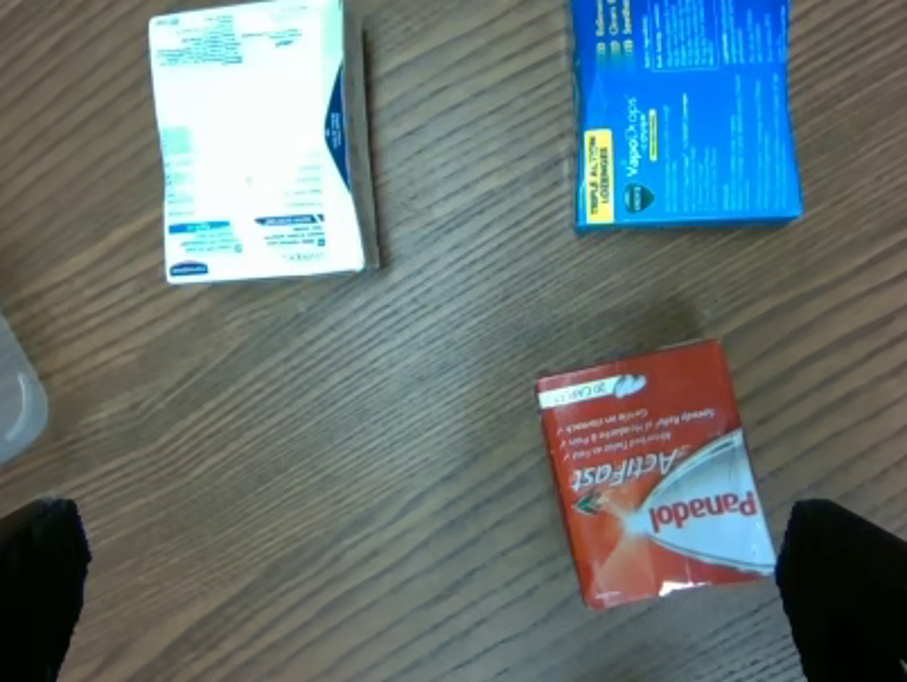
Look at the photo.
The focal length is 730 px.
If the gripper is at the image centre, which way, left or right, must it move in the image to reach the red box at x=666, y=527? Answer: right
In photo terms, if a rope tied to the red box at x=666, y=527 is pulled leftwards, does the red box at x=666, y=527 move toward the centre or away from the centre? Answer: toward the centre
